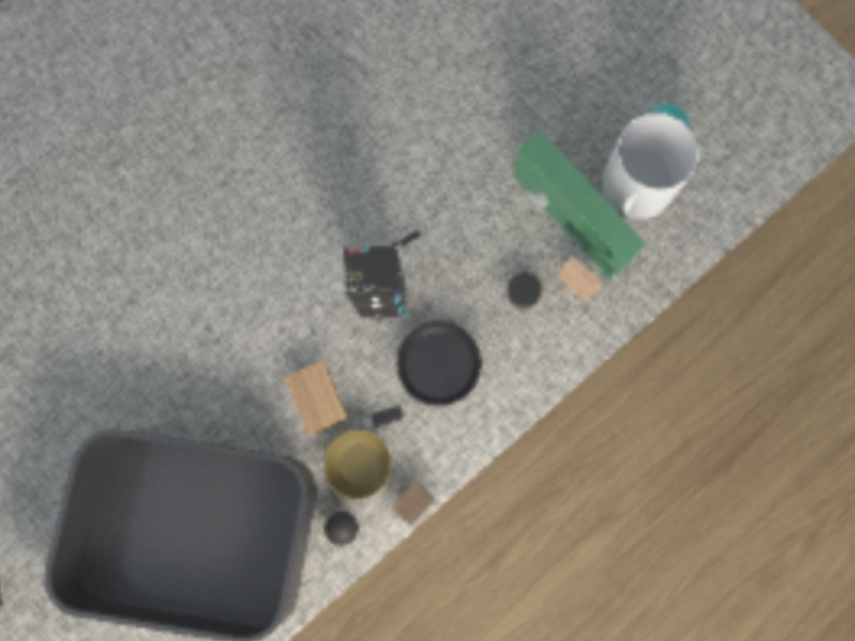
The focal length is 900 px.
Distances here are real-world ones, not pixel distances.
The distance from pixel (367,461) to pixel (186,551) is 25 cm.
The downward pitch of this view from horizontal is 80 degrees.
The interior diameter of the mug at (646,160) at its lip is 10 cm.
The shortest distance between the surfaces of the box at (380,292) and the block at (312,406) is 7 cm.
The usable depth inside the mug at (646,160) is 13 cm.
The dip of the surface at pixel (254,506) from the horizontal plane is 0 degrees.
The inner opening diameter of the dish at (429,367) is 11 cm.
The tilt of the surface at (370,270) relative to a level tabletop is 0 degrees.
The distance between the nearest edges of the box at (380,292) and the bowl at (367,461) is 15 cm.
